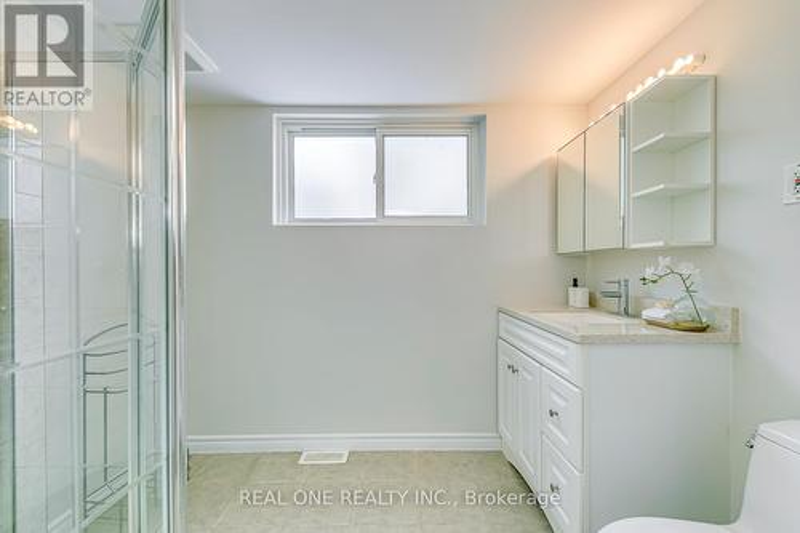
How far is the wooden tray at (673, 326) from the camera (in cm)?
157.5
